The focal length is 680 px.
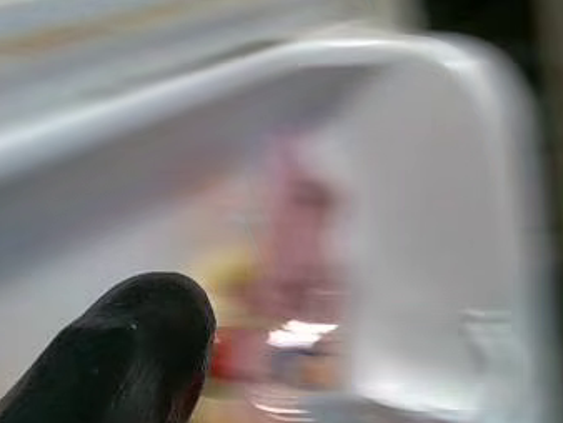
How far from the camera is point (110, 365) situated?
0.237ft

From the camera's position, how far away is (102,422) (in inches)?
2.63

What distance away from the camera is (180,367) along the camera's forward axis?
90mm

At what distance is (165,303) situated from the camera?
96 millimetres

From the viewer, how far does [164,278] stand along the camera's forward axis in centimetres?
11.2
